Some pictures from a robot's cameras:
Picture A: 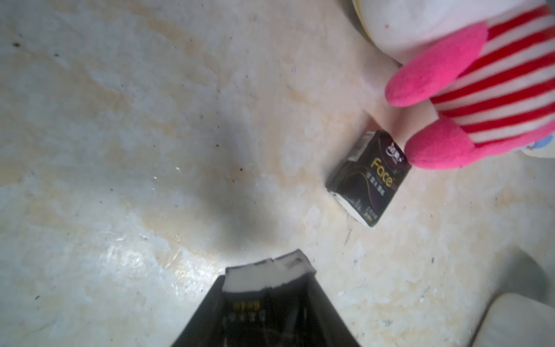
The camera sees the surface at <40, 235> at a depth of 11.1 cm.
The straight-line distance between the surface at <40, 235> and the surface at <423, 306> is 35.2 cm.
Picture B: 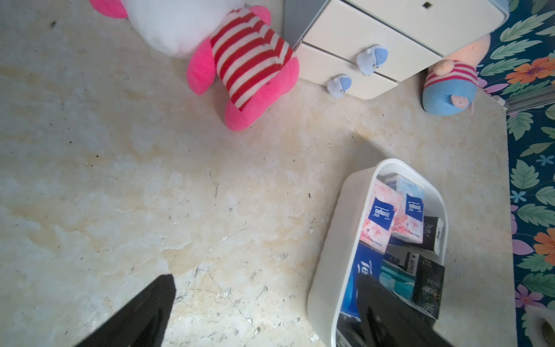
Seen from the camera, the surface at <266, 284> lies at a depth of 23.8 cm.
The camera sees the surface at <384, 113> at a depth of 35.4 cm.
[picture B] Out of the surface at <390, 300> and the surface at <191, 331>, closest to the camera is the surface at <390, 300>.
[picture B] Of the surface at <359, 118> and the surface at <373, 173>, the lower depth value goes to the surface at <373, 173>.
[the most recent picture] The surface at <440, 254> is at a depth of 27.0 cm.
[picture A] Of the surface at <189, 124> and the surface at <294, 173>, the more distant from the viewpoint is the surface at <294, 173>.
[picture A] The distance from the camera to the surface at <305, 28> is 14.6 cm.
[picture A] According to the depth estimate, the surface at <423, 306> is 22.7 cm from the camera.
